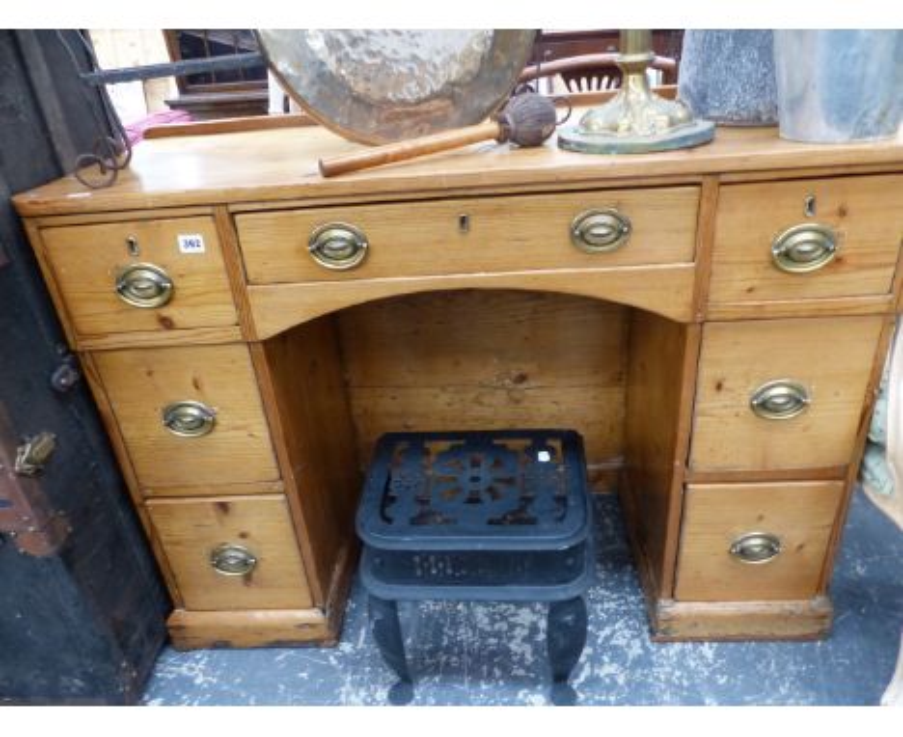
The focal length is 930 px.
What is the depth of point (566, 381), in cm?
183.5
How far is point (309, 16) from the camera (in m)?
1.23
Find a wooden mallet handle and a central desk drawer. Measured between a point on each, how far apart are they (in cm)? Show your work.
Wooden mallet handle: pixel (411, 149), depth ~ 124.1 cm
Central desk drawer: pixel (471, 234), depth ~ 123.5 cm
Offset across the image ~ 13.9 cm
Depth offset = 124.1 - 123.5 = 0.6 cm
Total distance = sqrt(offset across the image**2 + depth offset**2) = sqrt(13.9**2 + 0.6**2) = 13.9 cm
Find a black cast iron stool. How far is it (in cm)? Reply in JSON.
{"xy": [479, 533], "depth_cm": 136.3}
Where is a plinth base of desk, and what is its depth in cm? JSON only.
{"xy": [741, 620], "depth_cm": 156.3}
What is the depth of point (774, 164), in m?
1.17
